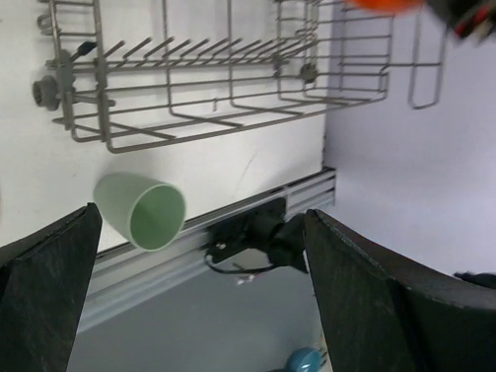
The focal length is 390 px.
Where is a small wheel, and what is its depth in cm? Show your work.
Pixel: (45, 95)
Edge pixels: (46, 76), (46, 108)
Apparent size = 108 − 76 = 32 px
Real size ≈ 3.1 cm
Distance from the camera = focal length × real size ÷ apparent size = 390 × 3.1 ÷ 32 = 37.8 cm
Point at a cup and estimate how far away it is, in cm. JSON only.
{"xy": [129, 213], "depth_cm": 39.9}
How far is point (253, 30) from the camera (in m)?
0.595
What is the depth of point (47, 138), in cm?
42.8
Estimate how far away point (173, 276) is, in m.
0.603
